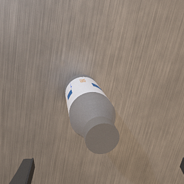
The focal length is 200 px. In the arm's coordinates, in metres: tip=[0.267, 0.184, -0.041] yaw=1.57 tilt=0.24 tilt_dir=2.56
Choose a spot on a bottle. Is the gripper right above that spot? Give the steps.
Bottle: pixel (91, 114)
Where the gripper would land: (96, 133)
Offset right in the picture ~ 0.000 m
Offset up in the picture ~ 0.009 m
Picture right, in the arm's axes = (cos(yaw), sin(yaw)) = (cos(1.57), sin(1.57)) = (0.001, 1.000)
Picture up, in the arm's axes = (-sin(yaw), cos(yaw)) = (-1.000, 0.001)
Move = offset right * picture right + offset up * picture up = 0.000 * (0.001, 1.000) + 0.009 * (-1.000, 0.001) = (-0.009, 0.000) m
Goal = tip + move = (0.267, 0.184) + (-0.009, 0.000) = (0.258, 0.184) m
Distance to move = sqrt((-0.009)**2 + 0.000**2) = 0.009 m
Lined up (within 0.02 m)? 0.009 < 0.02, so yes
